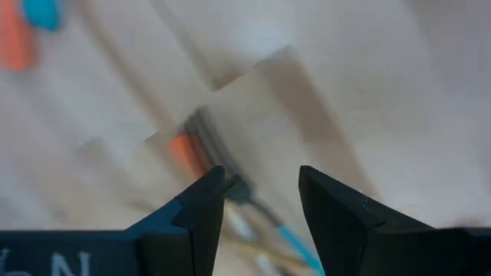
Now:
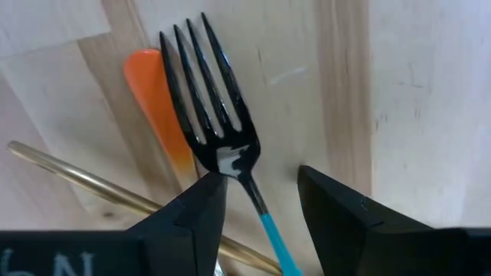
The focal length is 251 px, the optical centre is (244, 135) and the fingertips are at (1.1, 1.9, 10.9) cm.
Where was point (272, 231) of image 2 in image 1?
[295, 239]
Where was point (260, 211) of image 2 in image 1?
[276, 224]
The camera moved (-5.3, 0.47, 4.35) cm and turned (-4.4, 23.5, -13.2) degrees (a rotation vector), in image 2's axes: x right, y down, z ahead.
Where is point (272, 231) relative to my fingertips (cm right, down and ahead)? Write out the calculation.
In image 1: (295, 239)
Lens distortion: small
Corrected for the turn = (295, 239) rotated by (4.4, -23.5, 13.2) degrees = (168, 216)
Shift in x = 168 - 272 = -104 px
Pixels from centre = 168 - 244 = -76 px
Depth = (focal length * move right - pixels from centre * move ahead) / shift = (251 * (-5.3) - (-76) * 4.35) / (-104) = (-1330.3 - (-330.6)) / (-104) = -999.7 / (-104) = 9.6 cm
Right of the camera = (x - centre x) * depth / focal length = (272 - 244) * 9.6 / 251 = 1.1 cm
Down from the camera = (y - centre y) * depth / focal length = (231 - 135) * 9.6 / 251 = 3.7 cm
From the fingertips = (right, down, depth) - fingertips = (1.1, 3.7, 9.6) - (1.1, 1.9, 10.9) = (0.0, 1.8, -1.3) cm
Is that point where the fingertips would close? maybe
